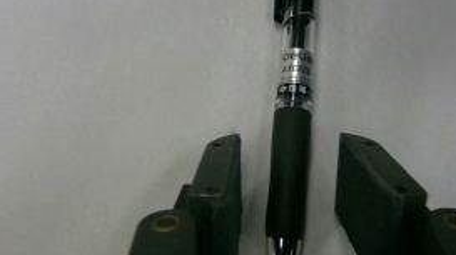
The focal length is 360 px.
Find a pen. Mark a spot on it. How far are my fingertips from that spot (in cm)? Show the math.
Where the fingertips would meet: at (291, 162), depth ≈ 11.4 cm
Pen: at (293, 15), depth ≈ 12.7 cm
Ahead = object depth - fingertip depth = 12.7 - 11.4 = 1.3 cm
Right of the fingertips ≈ 0.2 cm
Down from the fingertips ≈ -5.1 cm
Total distance = sqrt(ahead^2 + right^2 + down^2) = sqrt(1.3^2 + 0.2^2 + (-5.1)^2) = 5.3 cm
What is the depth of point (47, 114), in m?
0.118
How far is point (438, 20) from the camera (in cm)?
13.9
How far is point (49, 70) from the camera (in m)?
0.123
